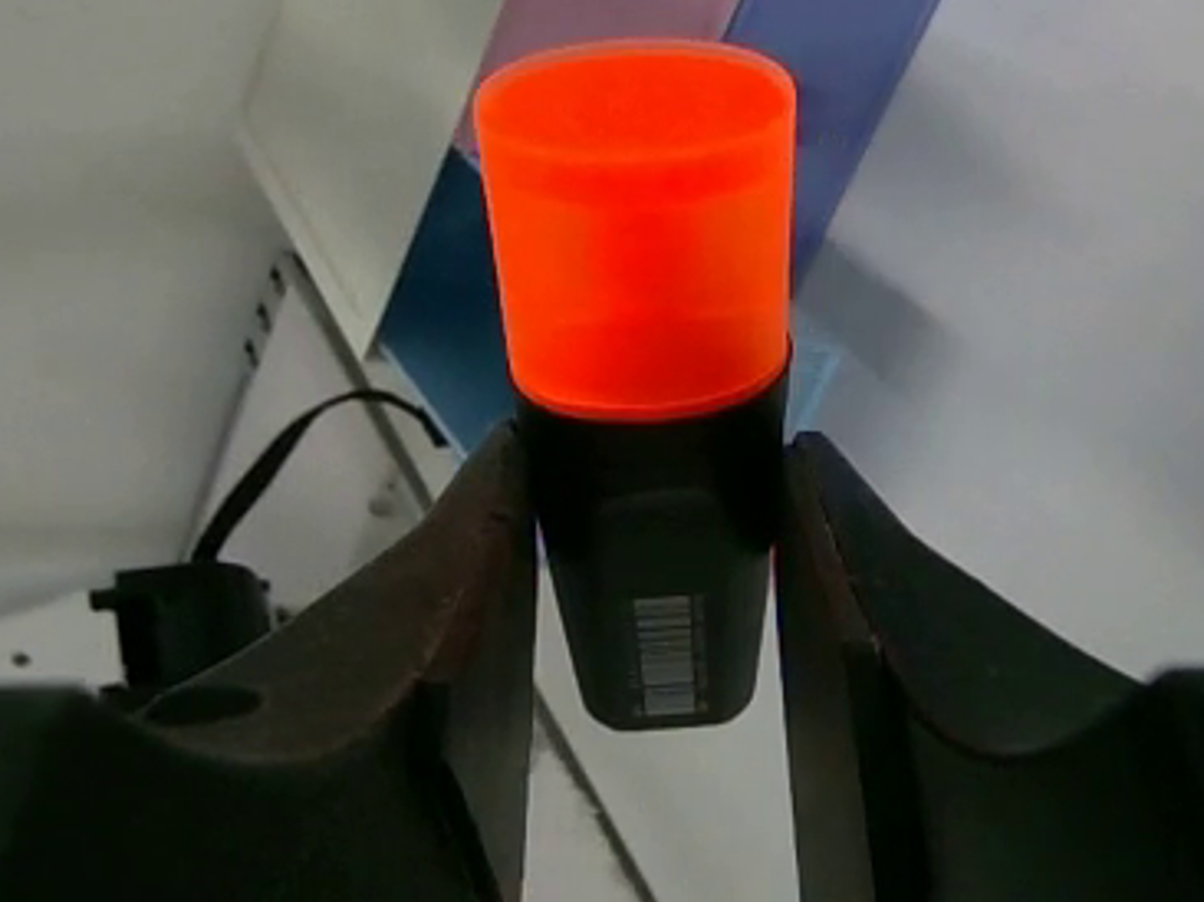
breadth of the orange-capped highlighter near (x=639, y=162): 0.026 metres.
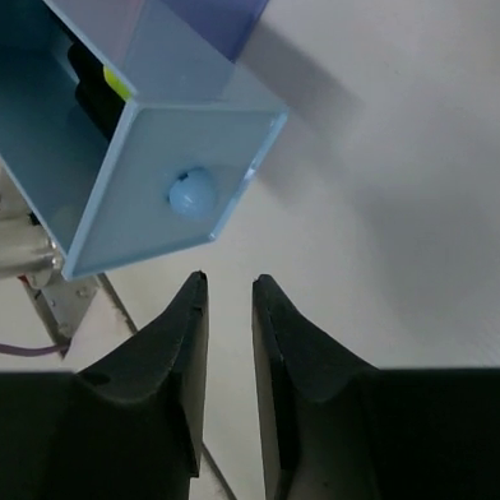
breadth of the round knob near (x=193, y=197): 0.018 metres.
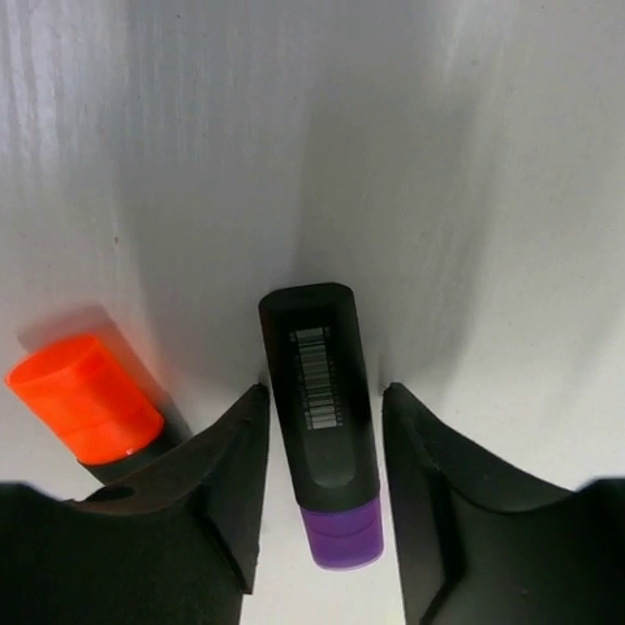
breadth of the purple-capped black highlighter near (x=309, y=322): 0.024 metres.
